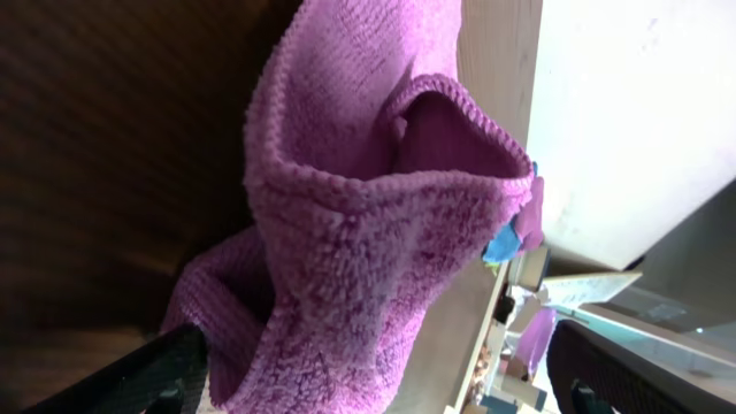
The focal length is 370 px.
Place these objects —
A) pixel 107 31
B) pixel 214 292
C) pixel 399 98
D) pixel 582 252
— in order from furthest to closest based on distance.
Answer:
pixel 582 252 > pixel 399 98 > pixel 214 292 > pixel 107 31

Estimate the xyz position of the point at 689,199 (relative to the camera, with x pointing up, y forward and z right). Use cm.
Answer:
(1.8, 82.8, 71.3)

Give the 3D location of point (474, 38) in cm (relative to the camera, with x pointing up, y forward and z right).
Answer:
(11.2, 24.6, 6.8)

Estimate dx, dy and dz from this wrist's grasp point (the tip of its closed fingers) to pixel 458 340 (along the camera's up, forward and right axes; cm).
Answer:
(-21.2, 59.2, 16.1)

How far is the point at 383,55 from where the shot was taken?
11.1 centimetres

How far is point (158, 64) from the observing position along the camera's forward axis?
0.07 m

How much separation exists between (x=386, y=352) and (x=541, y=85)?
657 mm

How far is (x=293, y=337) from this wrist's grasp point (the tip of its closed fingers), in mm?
23

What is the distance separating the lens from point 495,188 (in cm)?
8.2

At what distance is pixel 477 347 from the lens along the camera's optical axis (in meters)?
1.13

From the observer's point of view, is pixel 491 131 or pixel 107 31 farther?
pixel 491 131

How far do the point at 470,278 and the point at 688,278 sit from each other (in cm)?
114.5

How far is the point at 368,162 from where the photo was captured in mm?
118

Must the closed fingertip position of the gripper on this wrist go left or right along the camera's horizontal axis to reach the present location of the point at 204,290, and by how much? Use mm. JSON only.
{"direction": "left", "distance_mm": 40}

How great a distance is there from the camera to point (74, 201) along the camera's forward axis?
6.9 centimetres

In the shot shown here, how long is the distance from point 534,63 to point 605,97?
0.21 m

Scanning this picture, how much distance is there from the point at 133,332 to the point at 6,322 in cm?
2.6

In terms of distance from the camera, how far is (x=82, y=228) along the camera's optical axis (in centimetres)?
7.1

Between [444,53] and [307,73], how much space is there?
99 millimetres

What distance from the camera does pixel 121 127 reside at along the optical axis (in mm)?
72

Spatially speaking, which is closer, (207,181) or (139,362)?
(139,362)

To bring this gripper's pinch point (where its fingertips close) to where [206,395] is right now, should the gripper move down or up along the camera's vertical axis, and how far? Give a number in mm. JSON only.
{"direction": "down", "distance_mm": 24}

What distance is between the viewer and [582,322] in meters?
2.19

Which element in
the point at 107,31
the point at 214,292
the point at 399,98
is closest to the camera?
the point at 107,31

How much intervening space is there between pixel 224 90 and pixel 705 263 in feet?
4.79

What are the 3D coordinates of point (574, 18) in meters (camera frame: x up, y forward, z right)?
(0.257, 0.503, 0.276)

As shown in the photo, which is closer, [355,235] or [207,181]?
[355,235]
